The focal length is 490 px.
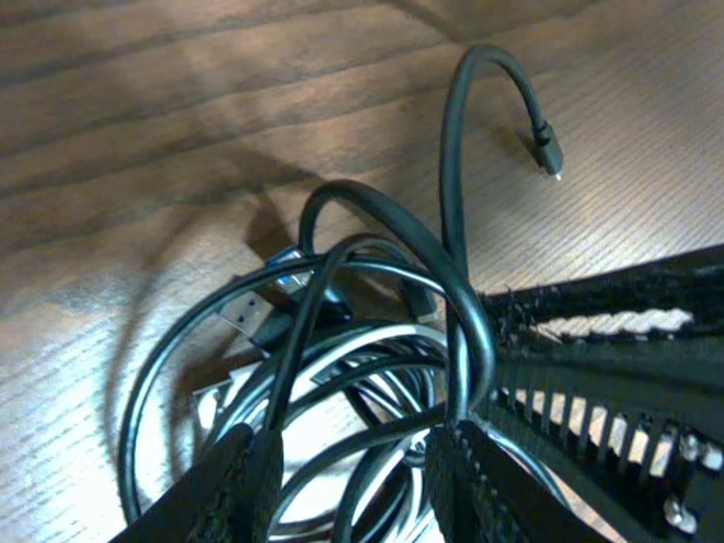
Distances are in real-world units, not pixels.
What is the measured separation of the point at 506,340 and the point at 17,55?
14.9 cm

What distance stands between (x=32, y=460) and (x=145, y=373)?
37mm

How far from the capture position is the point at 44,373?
0.417ft

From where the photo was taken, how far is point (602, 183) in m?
0.242

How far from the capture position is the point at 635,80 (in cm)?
24.6

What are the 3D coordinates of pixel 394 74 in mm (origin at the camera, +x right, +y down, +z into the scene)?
(11, -70, 174)

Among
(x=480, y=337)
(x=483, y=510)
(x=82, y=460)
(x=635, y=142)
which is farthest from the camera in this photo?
(x=635, y=142)

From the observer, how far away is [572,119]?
22.5 cm

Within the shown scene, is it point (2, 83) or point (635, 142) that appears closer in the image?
point (2, 83)

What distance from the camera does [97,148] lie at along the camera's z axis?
0.128 m

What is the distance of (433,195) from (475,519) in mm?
129

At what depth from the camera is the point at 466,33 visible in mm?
188

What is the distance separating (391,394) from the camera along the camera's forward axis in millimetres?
167

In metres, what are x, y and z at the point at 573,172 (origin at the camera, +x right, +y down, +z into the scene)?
(0.098, -0.046, 0.230)

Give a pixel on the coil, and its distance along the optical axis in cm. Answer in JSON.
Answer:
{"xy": [315, 376], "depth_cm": 15.1}

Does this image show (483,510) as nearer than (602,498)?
Yes

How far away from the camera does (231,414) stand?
137 mm

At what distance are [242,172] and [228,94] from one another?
0.023 meters
